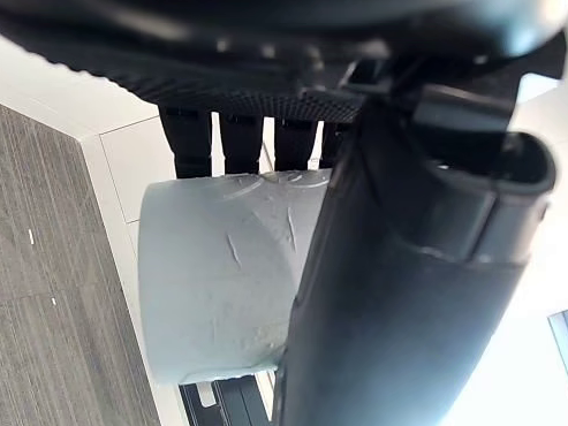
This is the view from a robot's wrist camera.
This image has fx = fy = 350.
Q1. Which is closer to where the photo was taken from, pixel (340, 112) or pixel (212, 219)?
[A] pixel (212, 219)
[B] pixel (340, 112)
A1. B

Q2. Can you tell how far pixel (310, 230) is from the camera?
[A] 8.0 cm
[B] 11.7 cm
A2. B

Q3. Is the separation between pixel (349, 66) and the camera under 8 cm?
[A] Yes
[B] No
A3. A

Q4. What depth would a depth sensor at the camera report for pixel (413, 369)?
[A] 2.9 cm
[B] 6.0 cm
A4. B

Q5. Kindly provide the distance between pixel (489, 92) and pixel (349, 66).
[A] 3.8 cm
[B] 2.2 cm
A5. B

